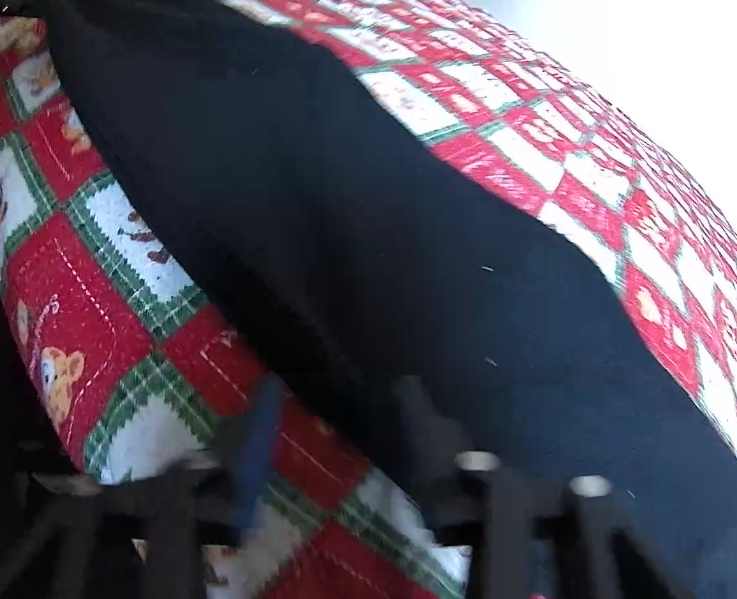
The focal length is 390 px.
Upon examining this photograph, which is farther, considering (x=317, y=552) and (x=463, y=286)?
(x=463, y=286)

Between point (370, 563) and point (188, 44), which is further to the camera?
point (188, 44)

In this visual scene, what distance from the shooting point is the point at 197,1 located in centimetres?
22.5

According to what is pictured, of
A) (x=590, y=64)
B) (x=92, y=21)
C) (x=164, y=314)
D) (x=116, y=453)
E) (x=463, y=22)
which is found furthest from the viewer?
(x=590, y=64)

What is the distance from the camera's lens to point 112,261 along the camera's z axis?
136mm

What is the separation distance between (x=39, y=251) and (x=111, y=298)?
0.165 feet

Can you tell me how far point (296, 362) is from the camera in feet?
0.444

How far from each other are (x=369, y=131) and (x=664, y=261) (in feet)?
1.146

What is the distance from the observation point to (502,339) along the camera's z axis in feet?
0.534

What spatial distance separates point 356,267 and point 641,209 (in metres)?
0.438

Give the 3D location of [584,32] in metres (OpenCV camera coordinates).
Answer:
(1.266, -1.464, 1.567)

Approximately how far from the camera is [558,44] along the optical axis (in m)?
1.705

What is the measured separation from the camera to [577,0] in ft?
4.820

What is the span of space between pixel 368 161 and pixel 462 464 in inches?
6.12

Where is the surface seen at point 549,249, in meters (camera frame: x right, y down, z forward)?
(0.101, -0.027, 0.200)

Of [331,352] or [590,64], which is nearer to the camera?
[331,352]

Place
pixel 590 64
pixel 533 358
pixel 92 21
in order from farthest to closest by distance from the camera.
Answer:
1. pixel 590 64
2. pixel 92 21
3. pixel 533 358

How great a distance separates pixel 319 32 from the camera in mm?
315

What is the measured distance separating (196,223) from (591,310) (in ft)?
0.647

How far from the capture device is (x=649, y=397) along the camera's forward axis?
0.551 ft

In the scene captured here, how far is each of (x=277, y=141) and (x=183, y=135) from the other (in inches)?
1.87

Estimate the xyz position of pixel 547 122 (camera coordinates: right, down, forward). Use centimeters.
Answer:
(24.5, -23.1, 44.6)

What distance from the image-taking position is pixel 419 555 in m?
0.114
